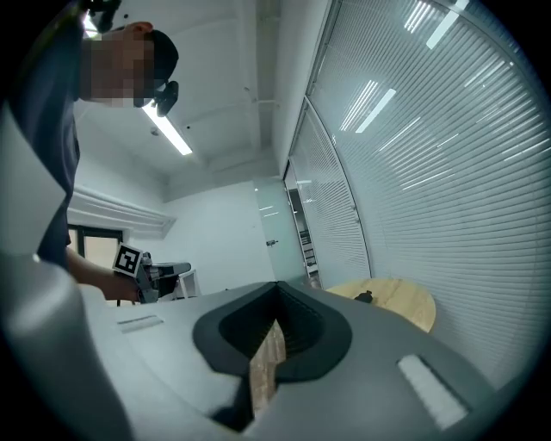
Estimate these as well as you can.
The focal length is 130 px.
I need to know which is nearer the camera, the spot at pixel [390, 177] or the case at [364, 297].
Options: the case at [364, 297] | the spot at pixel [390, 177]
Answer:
the case at [364, 297]
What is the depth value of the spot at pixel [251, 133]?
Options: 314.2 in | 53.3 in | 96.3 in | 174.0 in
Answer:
96.3 in
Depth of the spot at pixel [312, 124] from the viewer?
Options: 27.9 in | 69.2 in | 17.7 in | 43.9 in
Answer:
43.9 in
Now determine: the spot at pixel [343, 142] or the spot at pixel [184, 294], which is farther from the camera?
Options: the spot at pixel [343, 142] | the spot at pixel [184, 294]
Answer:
the spot at pixel [184, 294]
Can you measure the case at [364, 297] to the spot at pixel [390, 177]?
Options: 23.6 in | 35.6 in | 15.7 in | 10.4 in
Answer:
23.6 in
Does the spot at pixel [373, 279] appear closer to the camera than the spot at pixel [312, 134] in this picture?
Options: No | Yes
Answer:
Yes
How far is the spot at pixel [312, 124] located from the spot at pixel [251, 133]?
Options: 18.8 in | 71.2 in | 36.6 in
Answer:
71.2 in
